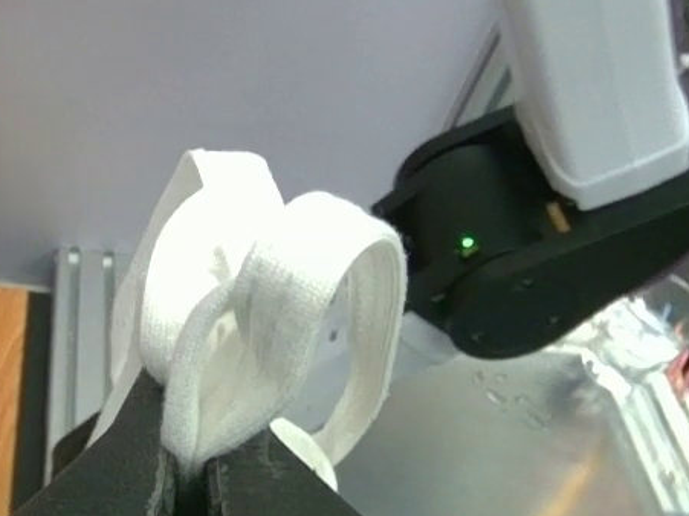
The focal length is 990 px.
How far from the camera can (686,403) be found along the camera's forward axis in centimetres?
95.9

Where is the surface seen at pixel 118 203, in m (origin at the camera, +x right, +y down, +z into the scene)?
(-0.192, -0.046, 0.815)

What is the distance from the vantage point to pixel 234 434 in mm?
108

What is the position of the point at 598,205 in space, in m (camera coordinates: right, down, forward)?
(0.099, -0.021, 0.415)

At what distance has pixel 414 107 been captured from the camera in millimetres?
799

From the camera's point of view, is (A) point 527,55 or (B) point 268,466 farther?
(A) point 527,55

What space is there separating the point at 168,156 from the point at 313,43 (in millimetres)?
150

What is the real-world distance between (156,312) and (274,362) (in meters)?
0.02

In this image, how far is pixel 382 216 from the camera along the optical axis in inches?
18.91

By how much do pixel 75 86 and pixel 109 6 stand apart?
72 millimetres

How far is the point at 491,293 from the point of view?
16.59 inches

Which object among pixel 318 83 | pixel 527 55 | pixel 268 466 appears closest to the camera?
pixel 268 466

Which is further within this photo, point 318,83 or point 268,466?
point 318,83

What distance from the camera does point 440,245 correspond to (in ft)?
1.44

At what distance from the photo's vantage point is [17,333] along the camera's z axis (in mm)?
765

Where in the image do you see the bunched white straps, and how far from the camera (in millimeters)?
(287, 319), 104 millimeters

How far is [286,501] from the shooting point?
0.09 meters
